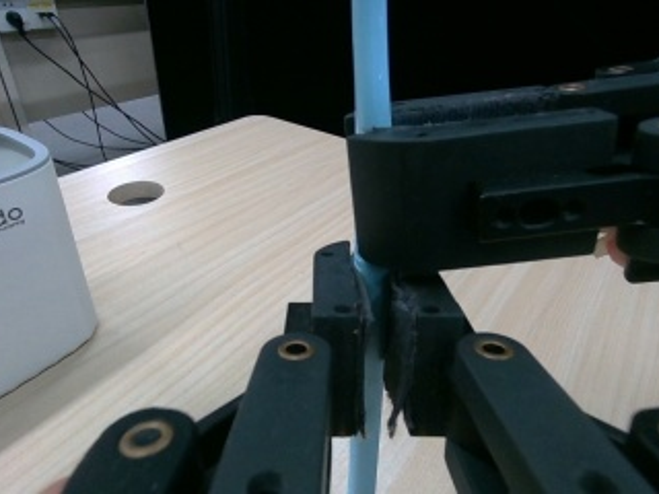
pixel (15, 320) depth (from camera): 21.4 centimeters
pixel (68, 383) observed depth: 23.6 centimeters
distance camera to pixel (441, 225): 7.8 centimeters
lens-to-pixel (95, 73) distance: 150.7 centimeters
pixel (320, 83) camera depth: 118.9 centimeters
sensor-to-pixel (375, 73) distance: 8.7 centimeters
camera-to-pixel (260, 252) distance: 34.6 centimeters
